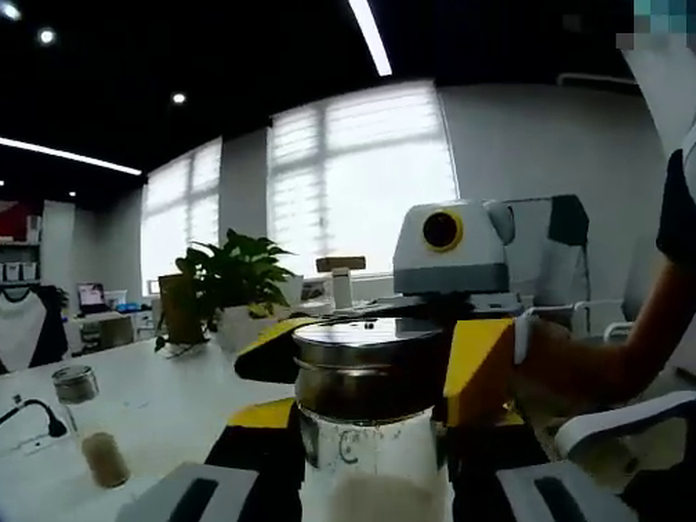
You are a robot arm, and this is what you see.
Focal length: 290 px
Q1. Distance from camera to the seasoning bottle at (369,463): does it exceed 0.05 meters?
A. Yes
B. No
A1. A. Yes

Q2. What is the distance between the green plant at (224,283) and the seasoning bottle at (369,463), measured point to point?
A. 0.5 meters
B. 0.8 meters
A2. B. 0.8 meters

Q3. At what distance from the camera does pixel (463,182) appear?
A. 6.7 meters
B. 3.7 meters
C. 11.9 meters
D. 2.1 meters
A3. D. 2.1 meters

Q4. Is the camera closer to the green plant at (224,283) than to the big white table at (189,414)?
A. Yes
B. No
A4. B. No

